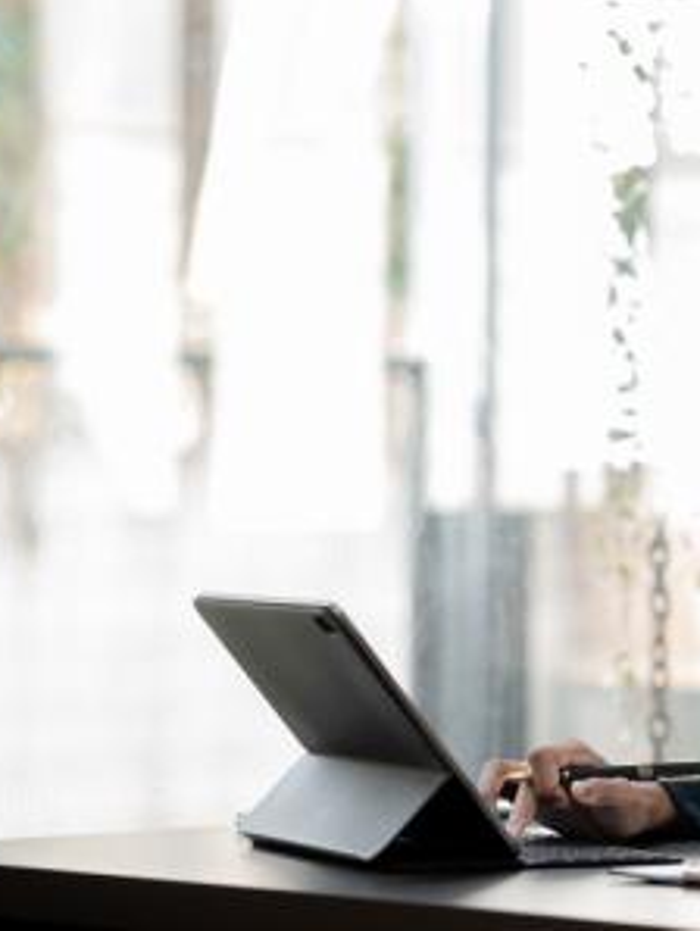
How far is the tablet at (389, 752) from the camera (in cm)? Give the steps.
Endpoints: (194, 600), (660, 860)
Actual span ≈ 40.3 cm
Span in the image = √((660 - 194)² + (860 - 600)²) = 534 px
Focal length ≈ 2930 px
Depth = focal length × actual span / span in the image = 2930 × 40.3 / 534 = 221.1 cm
